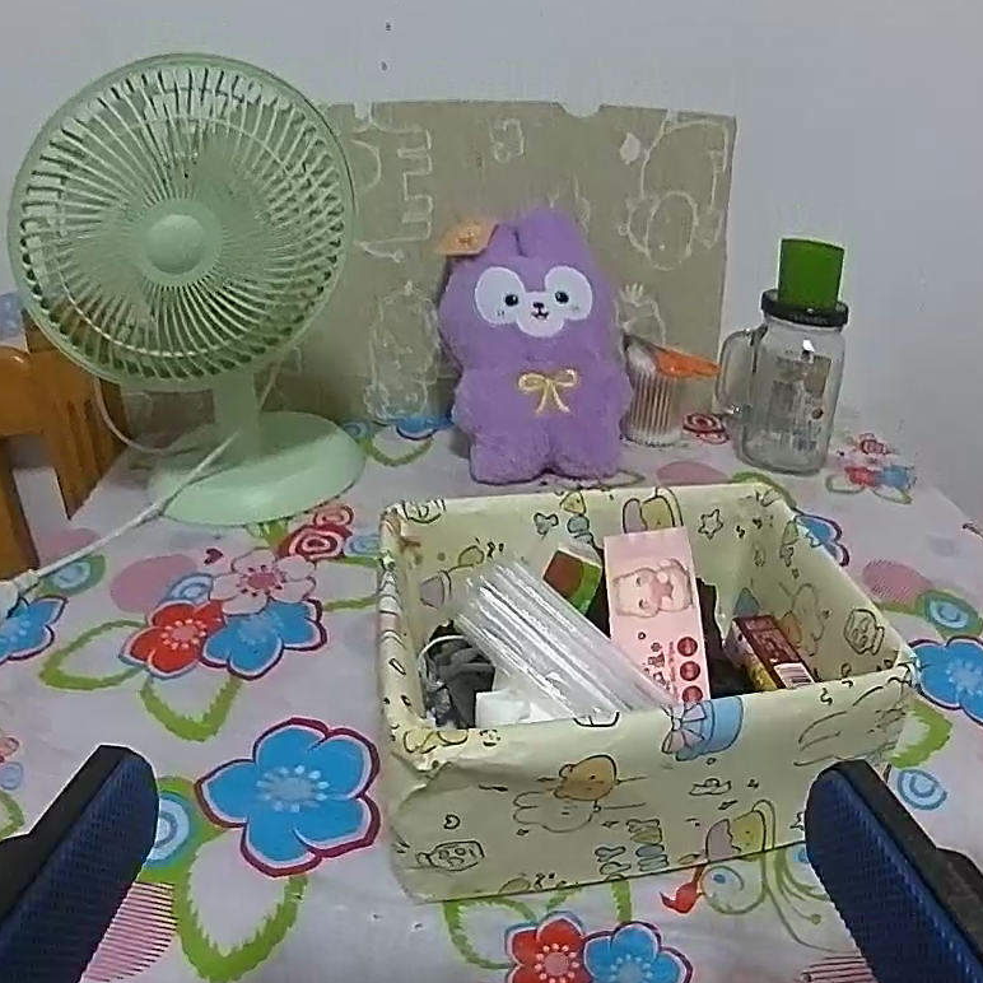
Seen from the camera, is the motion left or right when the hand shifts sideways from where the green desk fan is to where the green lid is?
right
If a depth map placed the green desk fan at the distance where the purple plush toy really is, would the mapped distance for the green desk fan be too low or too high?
too high
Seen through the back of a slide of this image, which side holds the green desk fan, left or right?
right
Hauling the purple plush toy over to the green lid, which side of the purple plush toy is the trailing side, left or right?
left
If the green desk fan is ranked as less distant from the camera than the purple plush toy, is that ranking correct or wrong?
correct
